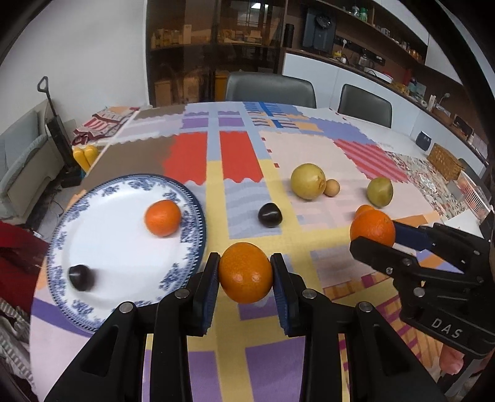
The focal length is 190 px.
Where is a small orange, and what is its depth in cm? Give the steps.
Position in the image: (244, 268)
Edges: (218, 272), (272, 272)
Apparent size = 272 - 218 = 54 px
Physical size: about 3.0 cm
Distance from the camera = focal length * physical size / apparent size = 190 * 3.0 / 54 = 10.6 cm
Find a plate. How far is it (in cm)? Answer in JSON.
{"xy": [102, 233], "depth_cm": 18.1}
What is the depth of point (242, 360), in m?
0.121
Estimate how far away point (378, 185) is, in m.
0.242
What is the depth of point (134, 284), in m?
0.149
